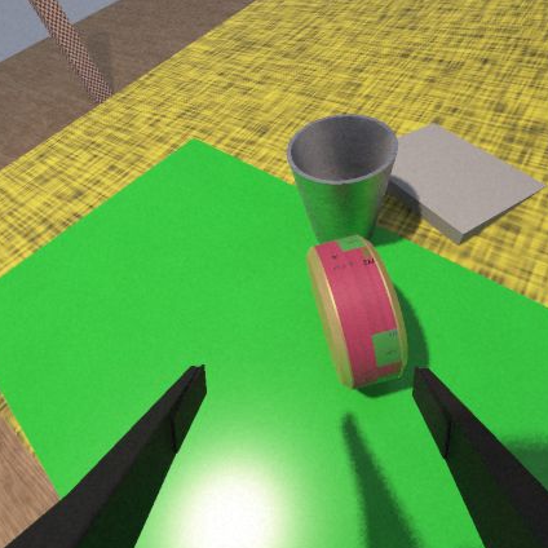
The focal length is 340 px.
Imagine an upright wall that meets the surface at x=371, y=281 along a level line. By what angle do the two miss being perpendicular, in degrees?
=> 11°.
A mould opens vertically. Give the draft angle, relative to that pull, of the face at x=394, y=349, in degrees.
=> 31°.
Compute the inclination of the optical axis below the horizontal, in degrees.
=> 55°.
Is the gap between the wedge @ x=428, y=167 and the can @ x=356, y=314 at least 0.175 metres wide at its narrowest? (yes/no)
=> No.
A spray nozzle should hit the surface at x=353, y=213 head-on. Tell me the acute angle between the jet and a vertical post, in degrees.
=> 82°.
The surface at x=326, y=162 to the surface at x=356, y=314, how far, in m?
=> 0.153 metres.
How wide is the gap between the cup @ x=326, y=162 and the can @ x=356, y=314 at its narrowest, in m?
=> 0.025 metres.
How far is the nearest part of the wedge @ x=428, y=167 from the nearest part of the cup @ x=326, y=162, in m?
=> 0.030 metres.
